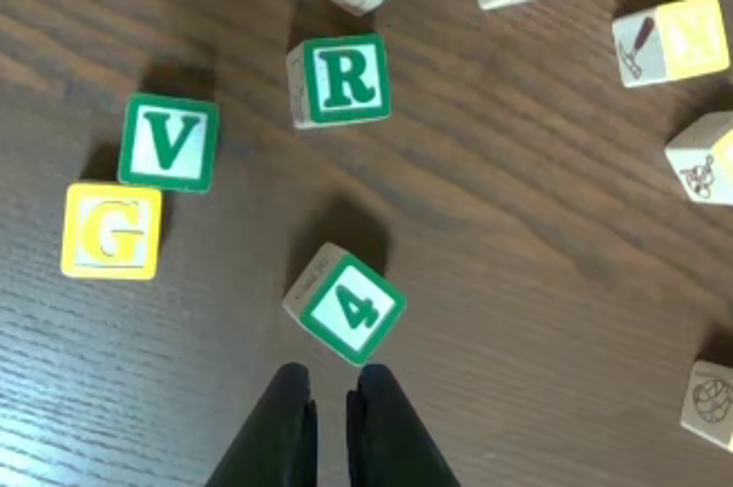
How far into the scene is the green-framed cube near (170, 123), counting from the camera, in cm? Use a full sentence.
The camera sees the green-framed cube near (170, 123) at a depth of 24.2 cm.
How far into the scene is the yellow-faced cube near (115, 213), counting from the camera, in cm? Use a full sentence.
The camera sees the yellow-faced cube near (115, 213) at a depth of 23.7 cm.
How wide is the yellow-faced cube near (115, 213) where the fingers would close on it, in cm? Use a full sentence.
Side to side, the width of the yellow-faced cube near (115, 213) is about 3.0 cm.
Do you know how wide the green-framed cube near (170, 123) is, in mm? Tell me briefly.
In reality, the green-framed cube near (170, 123) is 30 mm wide.
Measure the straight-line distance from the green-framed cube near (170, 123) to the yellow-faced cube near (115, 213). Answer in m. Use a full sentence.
A string stretched from the green-framed cube near (170, 123) to the yellow-faced cube near (115, 213) would measure 0.034 m.
